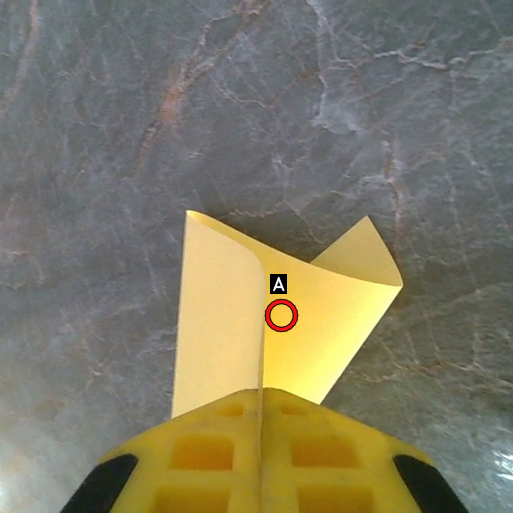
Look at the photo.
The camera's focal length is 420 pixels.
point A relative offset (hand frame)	Right: 0.5 centimeters; up: 0.1 centimeters; forward: 3.5 centimeters
